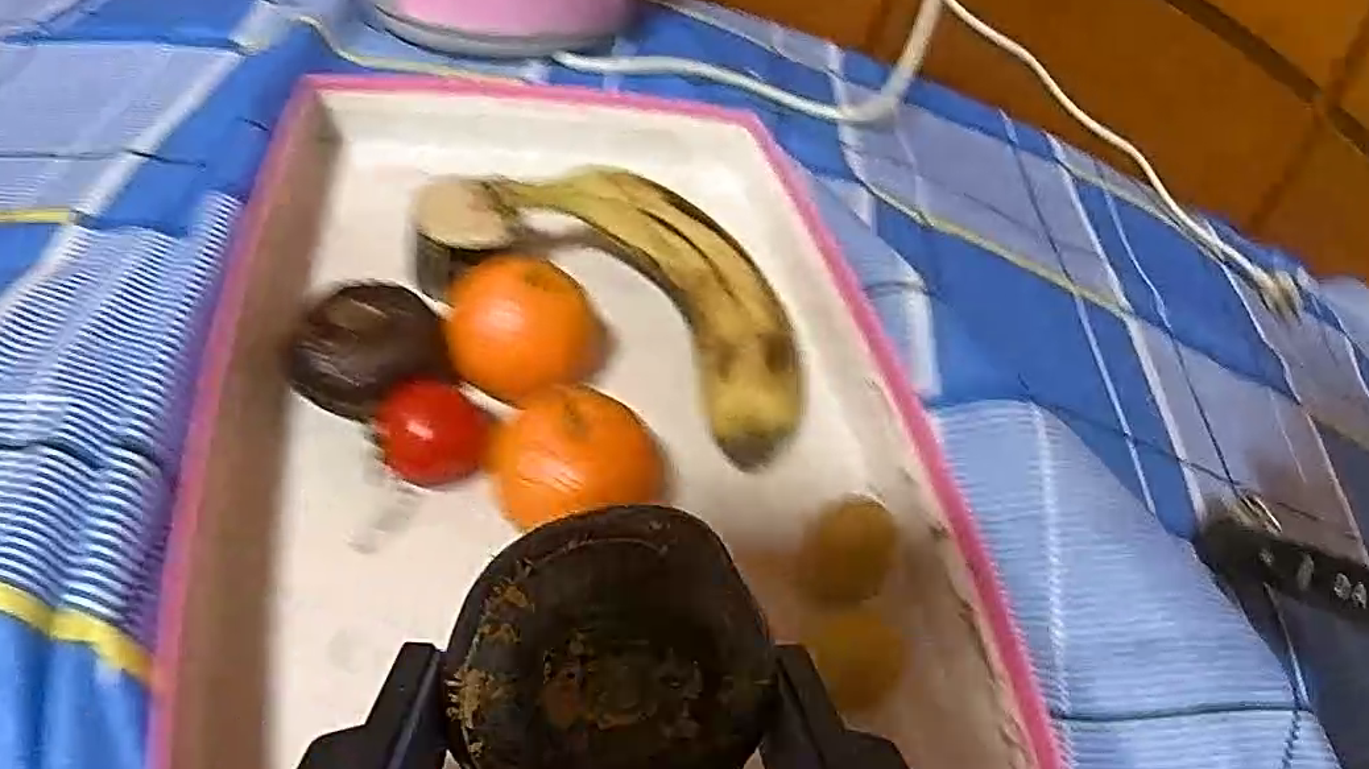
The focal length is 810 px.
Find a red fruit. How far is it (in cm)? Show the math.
Location: (430, 434)
Edge pixels: (418, 486), (446, 383)
Apparent size = √((446 - 418)² + (486 - 383)²) = 107 px
Physical size ≈ 2.6 cm
Depth = focal length × physical size / apparent size = 810 × 2.6 / 107 = 19.7 cm
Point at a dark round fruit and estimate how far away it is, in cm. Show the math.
Location: (364, 348)
Edge pixels: (289, 382), (439, 316)
Apparent size = √((439 - 289)² + (382 - 316)²) = 164 px
Physical size ≈ 4.3 cm
Depth = focal length × physical size / apparent size = 810 × 4.3 / 164 = 21.2 cm
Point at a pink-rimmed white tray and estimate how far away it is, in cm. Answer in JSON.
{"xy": [239, 348], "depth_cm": 19.5}
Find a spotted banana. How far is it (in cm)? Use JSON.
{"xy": [700, 296], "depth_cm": 24.1}
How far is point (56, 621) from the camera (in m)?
0.154
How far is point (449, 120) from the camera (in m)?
0.299
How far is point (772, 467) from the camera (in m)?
0.230
